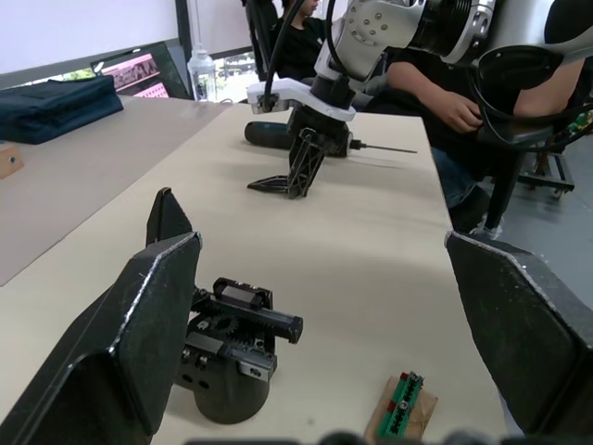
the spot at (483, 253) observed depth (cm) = 8.4
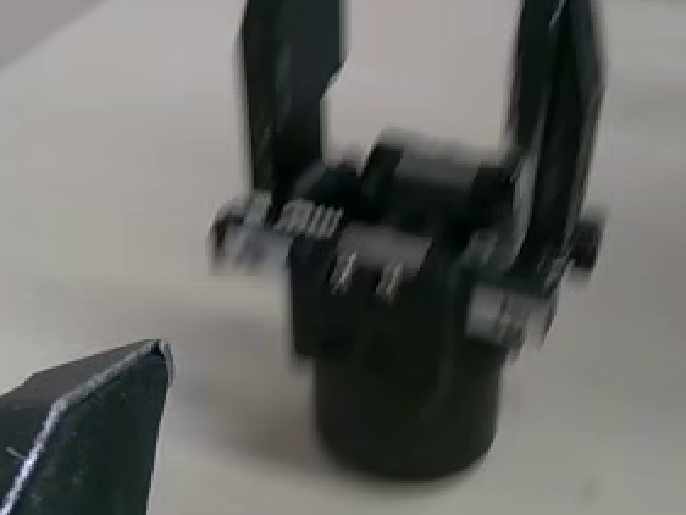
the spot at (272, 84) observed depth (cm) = 19.0
